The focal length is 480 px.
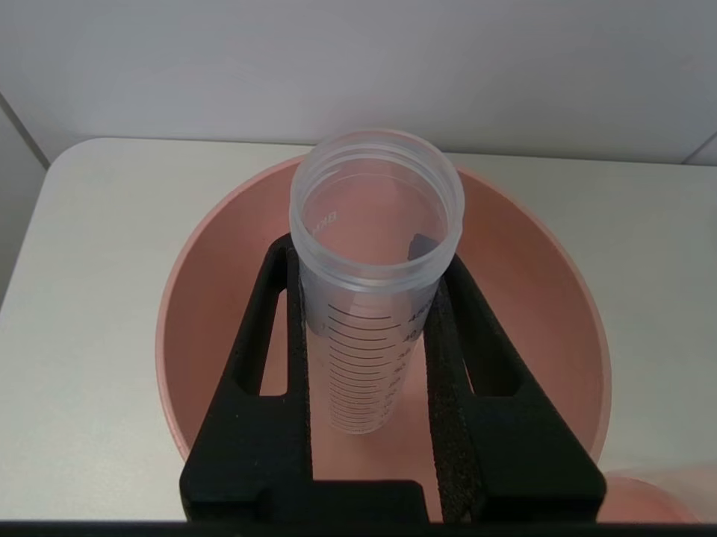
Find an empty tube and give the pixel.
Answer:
(373, 254)

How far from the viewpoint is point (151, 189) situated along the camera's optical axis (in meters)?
0.259

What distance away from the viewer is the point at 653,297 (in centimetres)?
26.9

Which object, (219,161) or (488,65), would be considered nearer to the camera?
(488,65)

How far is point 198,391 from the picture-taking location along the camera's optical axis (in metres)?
0.163

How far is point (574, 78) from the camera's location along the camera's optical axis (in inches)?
9.90

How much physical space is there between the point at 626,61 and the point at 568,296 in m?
0.139

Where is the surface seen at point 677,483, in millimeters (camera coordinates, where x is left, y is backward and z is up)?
(-142, -228, -97)

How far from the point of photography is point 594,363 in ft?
0.547

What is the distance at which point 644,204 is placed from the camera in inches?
11.67

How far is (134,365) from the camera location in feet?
0.717

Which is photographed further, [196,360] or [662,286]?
[662,286]

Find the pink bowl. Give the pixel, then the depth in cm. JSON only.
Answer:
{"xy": [203, 313], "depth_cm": 17.7}

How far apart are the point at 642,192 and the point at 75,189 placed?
329 mm

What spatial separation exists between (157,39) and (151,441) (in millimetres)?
183

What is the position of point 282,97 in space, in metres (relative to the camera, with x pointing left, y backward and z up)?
(0.040, -0.251, 0.090)

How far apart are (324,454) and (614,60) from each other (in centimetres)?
23.1

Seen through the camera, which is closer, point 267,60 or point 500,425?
point 500,425

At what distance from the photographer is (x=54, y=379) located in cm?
21.1
